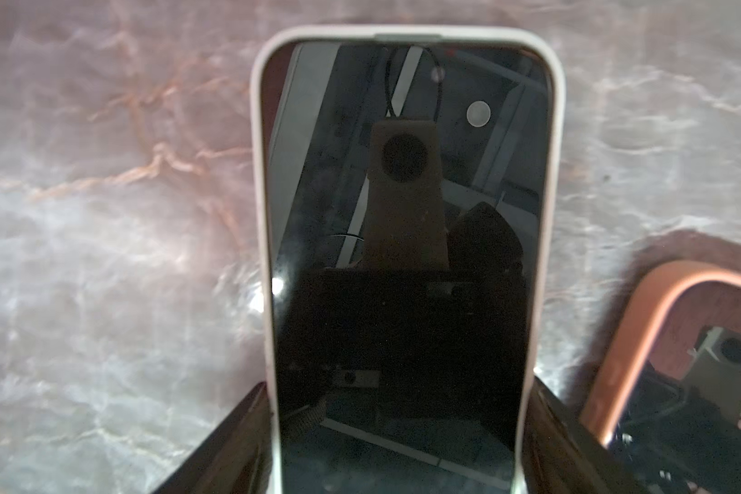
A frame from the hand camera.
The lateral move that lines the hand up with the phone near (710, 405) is 90 millimetres right.
